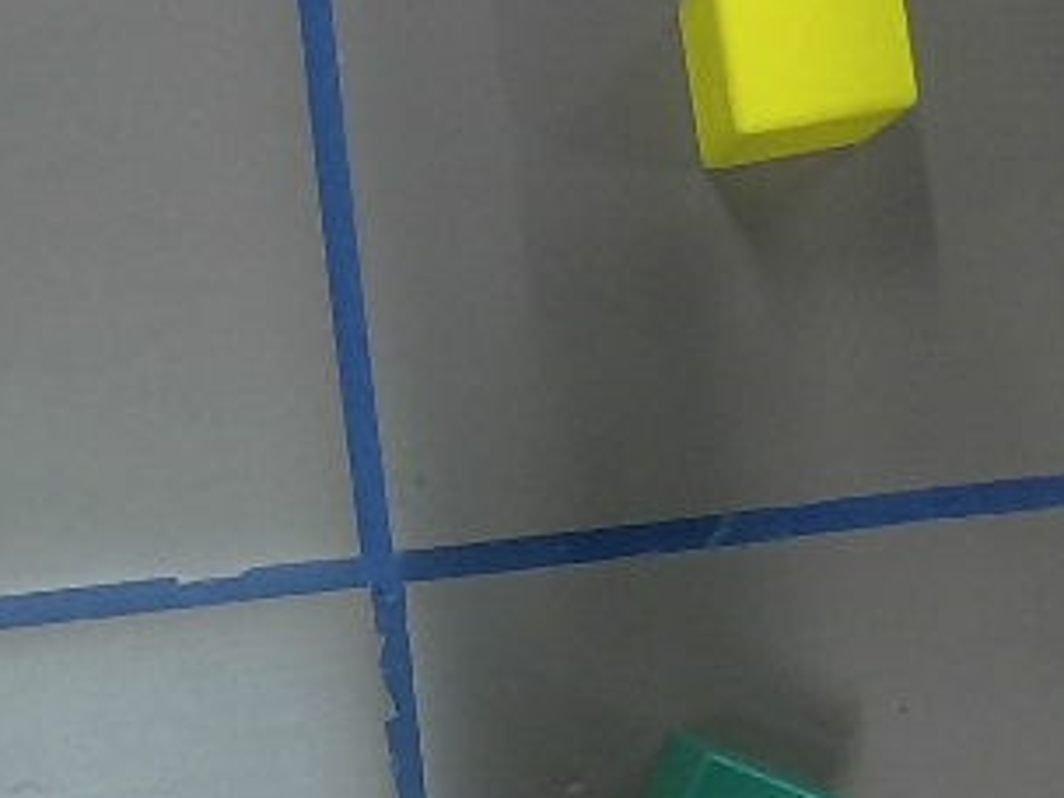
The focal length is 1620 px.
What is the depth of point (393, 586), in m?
0.505
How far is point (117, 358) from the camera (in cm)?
50.0
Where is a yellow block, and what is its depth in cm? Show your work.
Position in the image: (792, 22)
Edges: (688, 62), (909, 26)
Apparent span = sqrt((909 - 688)**2 + (62 - 26)**2) = 224 px
True span ~ 6.1 cm
Distance from the camera = focal length * true span / apparent span = 1620 * 6.1 / 224 = 44.1 cm
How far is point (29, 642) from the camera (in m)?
0.509
